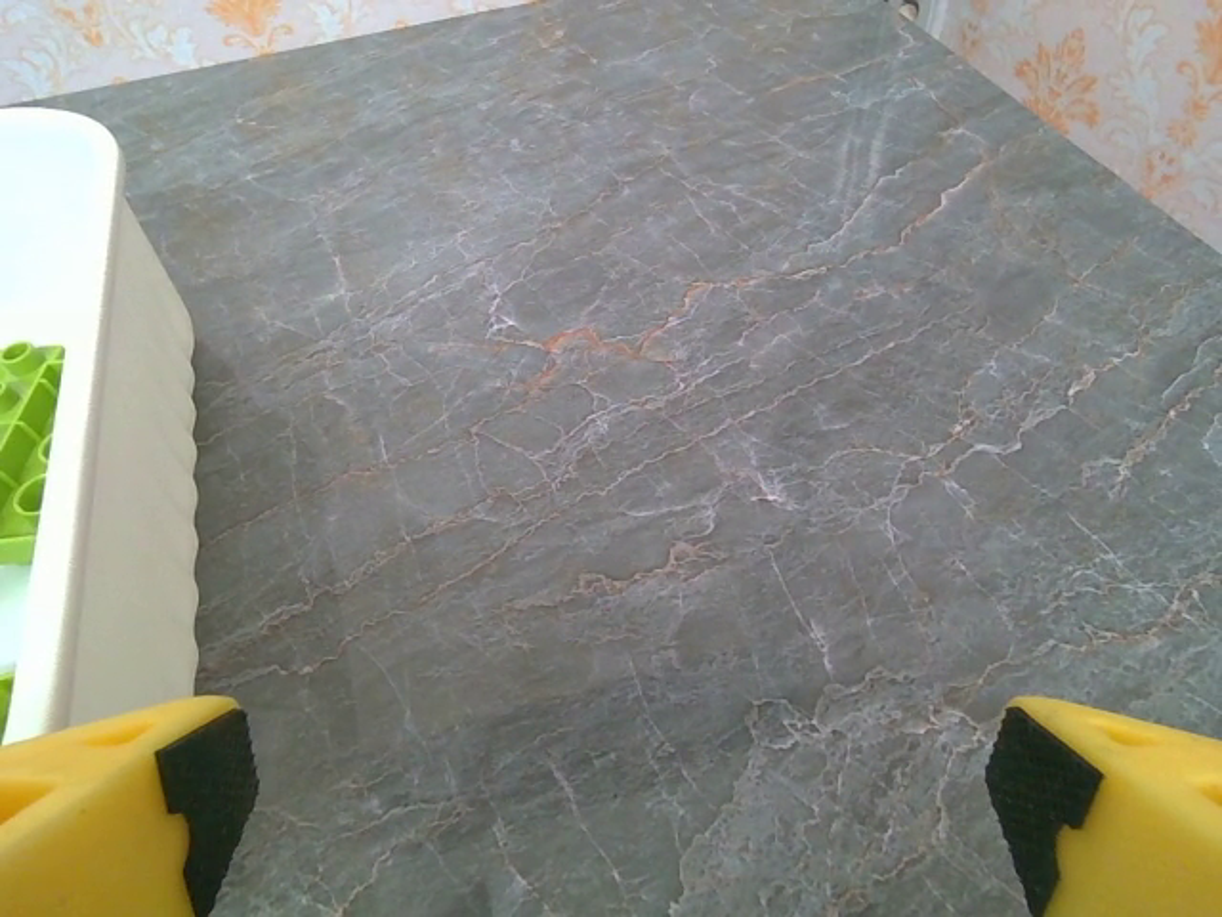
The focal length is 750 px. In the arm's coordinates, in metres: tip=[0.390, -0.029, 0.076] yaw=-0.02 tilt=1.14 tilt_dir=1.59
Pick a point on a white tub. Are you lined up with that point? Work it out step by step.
White tub: at (100, 616)
Going straight down, the gripper lands at: (652, 844)
Gap right in the picture ≈ -0.087 m
Gap up in the picture ≈ 0.024 m
Picture right, in the arm's axes = (cos(yaw), sin(yaw)) = (cos(-0.02), sin(-0.02)) = (1.000, -0.020)
Picture up, in the arm's axes = (-sin(yaw), cos(yaw)) = (0.020, 1.000)
Move = gap right × picture right + gap up × picture up = -0.087 × (1.000, -0.020) + 0.024 × (0.020, 1.000) = (-0.087, 0.026) m
Target = tip + move = (0.390, -0.029) + (-0.087, 0.026) = (0.303, -0.003) m
Distance to move = √((-0.087)² + 0.026²) = 0.091 m
Lined up (within 0.02 m)? 0.091 ≥ 0.02, so no
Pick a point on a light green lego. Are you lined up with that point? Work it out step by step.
Light green lego: at (31, 371)
Going straight down, the gripper lands at: (652, 844)
Gap right in the picture ≈ -0.179 m
Gap up in the picture ≈ 0.125 m
Picture right, in the arm's axes = (cos(yaw), sin(yaw)) = (cos(-0.02), sin(-0.02)) = (1.000, -0.020)
Picture up, in the arm's axes = (-sin(yaw), cos(yaw)) = (0.020, 1.000)
Move = gap right × picture right + gap up × picture up = -0.179 × (1.000, -0.020) + 0.125 × (0.020, 1.000) = (-0.176, 0.129) m
Target = tip + move = (0.390, -0.029) + (-0.176, 0.129) = (0.214, 0.100) m
Distance to move = √((-0.176)² + 0.129²) = 0.218 m
Lined up (within 0.02 m)? 0.218 ≥ 0.02, so no
